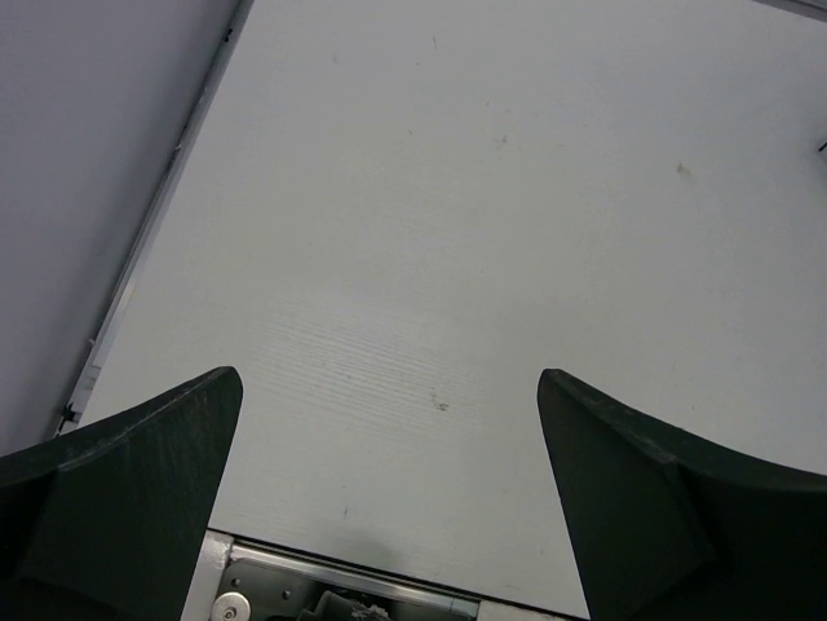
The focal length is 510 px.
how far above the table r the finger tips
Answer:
28.4 cm.
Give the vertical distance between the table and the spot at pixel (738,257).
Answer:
0.0 cm.
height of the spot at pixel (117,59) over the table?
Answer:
7.4 cm.
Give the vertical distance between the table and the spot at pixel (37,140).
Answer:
11.0 cm.
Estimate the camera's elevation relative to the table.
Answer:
43.3 cm.
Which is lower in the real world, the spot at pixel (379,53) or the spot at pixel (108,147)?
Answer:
The spot at pixel (379,53).
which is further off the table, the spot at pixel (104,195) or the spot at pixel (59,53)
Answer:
The spot at pixel (59,53).
